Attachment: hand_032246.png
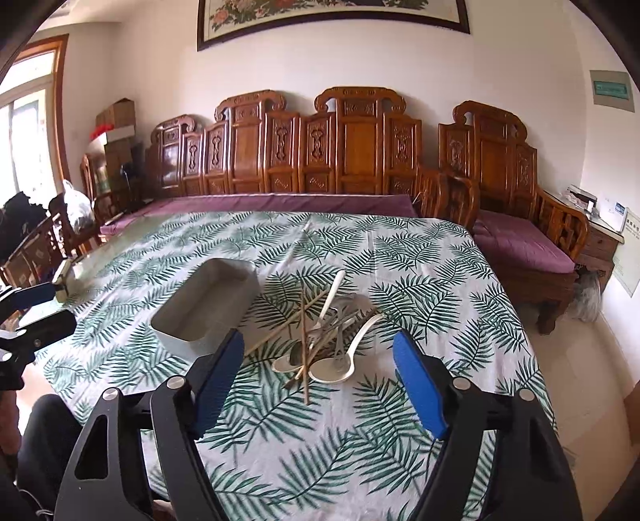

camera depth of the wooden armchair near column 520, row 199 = 1073 mm
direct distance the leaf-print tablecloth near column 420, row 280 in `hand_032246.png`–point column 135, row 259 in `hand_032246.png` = 784 mm
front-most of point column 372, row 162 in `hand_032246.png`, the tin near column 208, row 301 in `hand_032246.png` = the tin near column 208, row 301 in `hand_032246.png`
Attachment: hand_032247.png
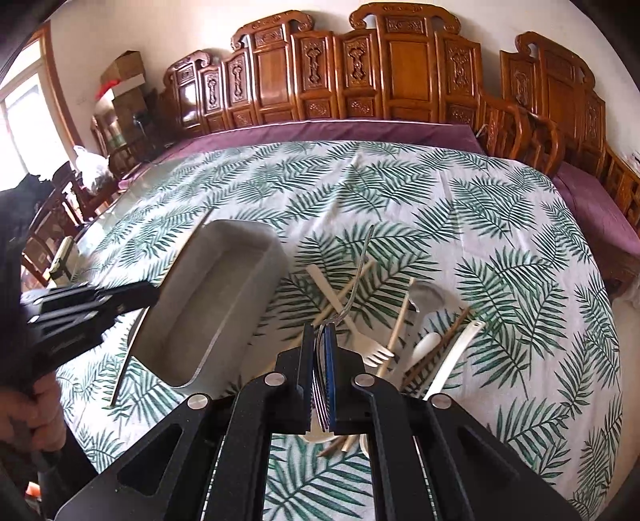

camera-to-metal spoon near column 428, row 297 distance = 249 mm
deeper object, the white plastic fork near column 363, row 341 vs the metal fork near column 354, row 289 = the metal fork
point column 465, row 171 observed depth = 406 mm
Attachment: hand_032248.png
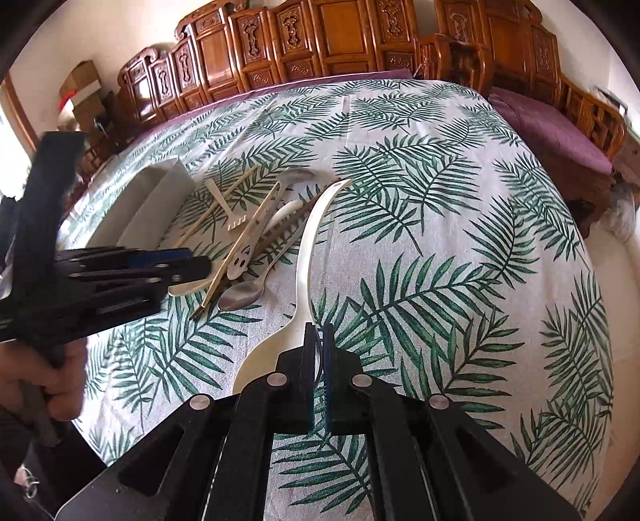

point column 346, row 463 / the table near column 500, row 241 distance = 217 mm
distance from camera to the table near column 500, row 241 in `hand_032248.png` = 178 mm
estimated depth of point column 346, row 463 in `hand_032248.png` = 120 mm
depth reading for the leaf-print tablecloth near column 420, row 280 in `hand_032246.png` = 474 mm
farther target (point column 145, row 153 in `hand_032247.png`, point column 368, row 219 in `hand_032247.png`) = point column 145, row 153 in `hand_032247.png`
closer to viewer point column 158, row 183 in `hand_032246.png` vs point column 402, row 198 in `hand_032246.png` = point column 402, row 198 in `hand_032246.png`
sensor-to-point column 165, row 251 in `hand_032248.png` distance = 179 mm
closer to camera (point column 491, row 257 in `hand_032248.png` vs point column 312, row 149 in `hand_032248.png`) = point column 491, row 257 in `hand_032248.png`
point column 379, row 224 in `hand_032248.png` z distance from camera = 215 mm
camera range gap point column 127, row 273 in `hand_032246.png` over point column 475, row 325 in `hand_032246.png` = 176 mm
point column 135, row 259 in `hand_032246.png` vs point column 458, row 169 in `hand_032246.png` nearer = point column 135, row 259 in `hand_032246.png`
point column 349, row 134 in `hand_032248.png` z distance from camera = 313 mm
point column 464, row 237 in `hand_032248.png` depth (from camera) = 189 mm
